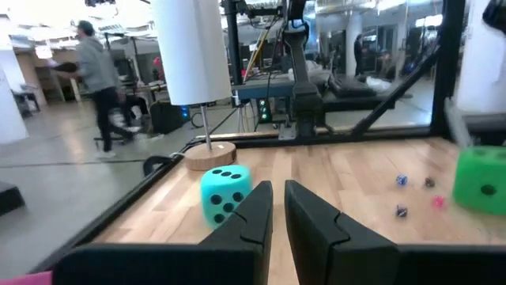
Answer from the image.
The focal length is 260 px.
**Question:** From the camera's perspective, is 'to the right of the bright green die at pixel <480, 176>' a wrong description of where the teal soft cube die at pixel <225, 182> is?
**Answer:** yes

**Question:** After a 180-degree roll of the camera about its lens axis, is the teal soft cube die at pixel <225, 182> pictured to the right or left of the bright green die at pixel <480, 176>?
**Answer:** right

